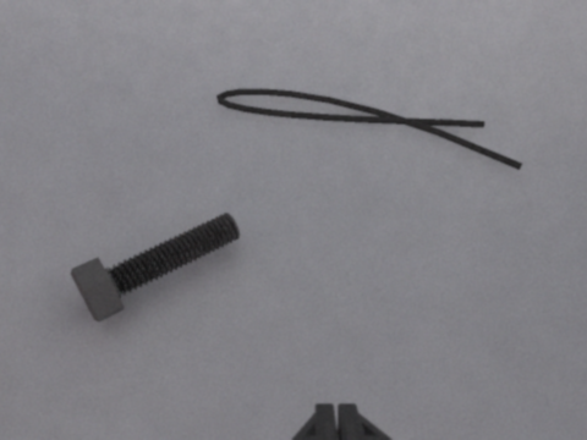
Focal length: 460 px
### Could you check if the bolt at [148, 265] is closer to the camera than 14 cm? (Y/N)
N.

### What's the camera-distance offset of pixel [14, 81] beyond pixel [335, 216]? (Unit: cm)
That's about 10.4 cm.

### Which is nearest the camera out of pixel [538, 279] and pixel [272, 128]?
Pixel [538, 279] is nearer.

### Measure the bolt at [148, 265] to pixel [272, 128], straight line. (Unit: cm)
approx 18.2 cm

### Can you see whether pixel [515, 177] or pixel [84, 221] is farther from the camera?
Pixel [515, 177] is the farther one.

